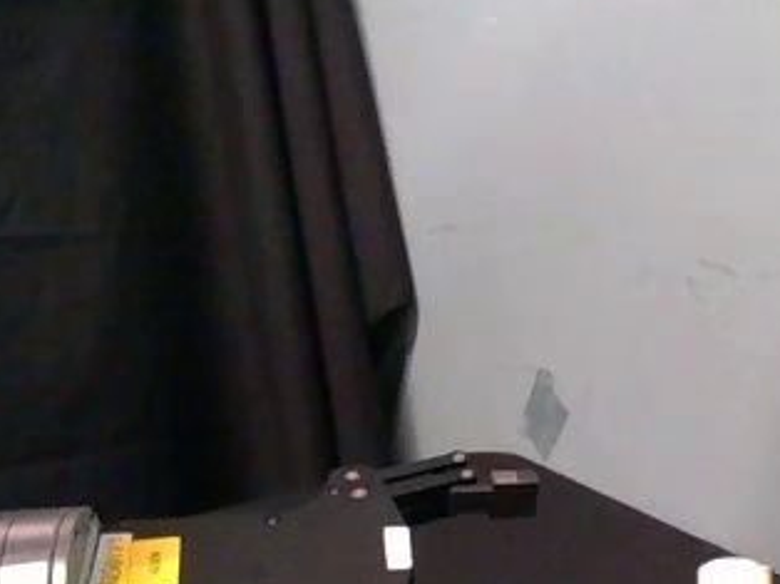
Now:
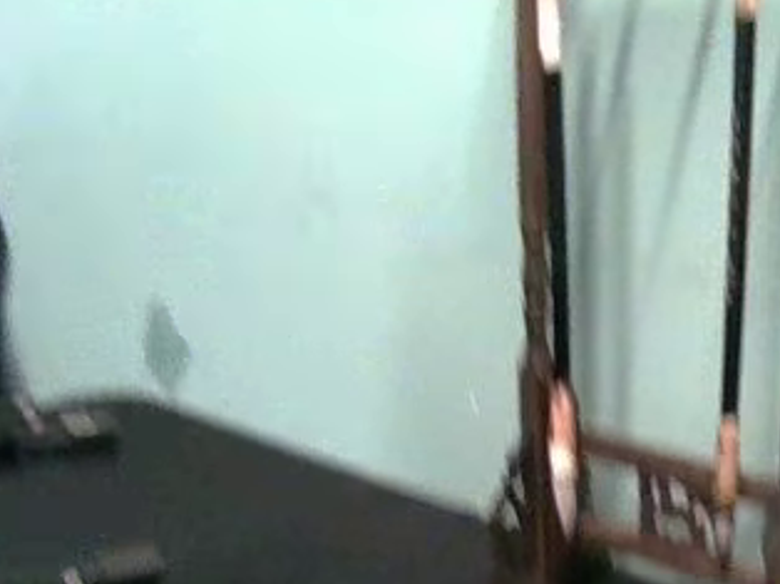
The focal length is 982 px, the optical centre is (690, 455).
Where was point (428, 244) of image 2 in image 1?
out of view
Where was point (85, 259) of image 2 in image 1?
[485, 326]
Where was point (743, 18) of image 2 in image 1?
out of view
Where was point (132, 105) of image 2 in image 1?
[546, 182]
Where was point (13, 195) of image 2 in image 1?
[431, 267]
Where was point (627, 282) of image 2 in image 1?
out of view
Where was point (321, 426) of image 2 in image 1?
[691, 498]
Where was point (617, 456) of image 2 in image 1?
out of view
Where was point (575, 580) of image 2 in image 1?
out of view
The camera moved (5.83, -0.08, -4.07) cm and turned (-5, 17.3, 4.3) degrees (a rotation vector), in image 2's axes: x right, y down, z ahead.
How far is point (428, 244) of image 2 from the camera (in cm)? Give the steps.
Same point in image 1: out of view, so can't triangulate
Estimated depth ≈ 56.1 cm
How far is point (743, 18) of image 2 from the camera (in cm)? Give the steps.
Same point in image 1: out of view, so can't triangulate
Estimated depth ≈ 33.4 cm
